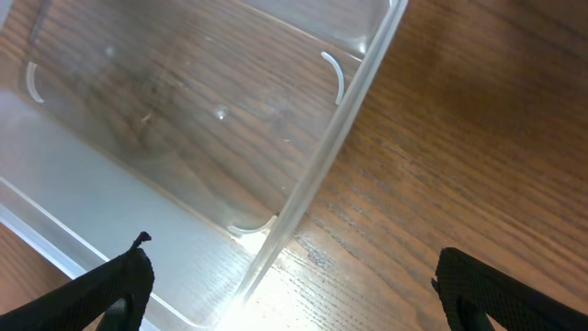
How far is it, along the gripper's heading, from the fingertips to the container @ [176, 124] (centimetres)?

15.7 cm.

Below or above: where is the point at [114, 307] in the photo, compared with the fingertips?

Below.

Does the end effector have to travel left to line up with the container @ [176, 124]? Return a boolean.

True

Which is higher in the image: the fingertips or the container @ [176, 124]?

The container @ [176, 124].

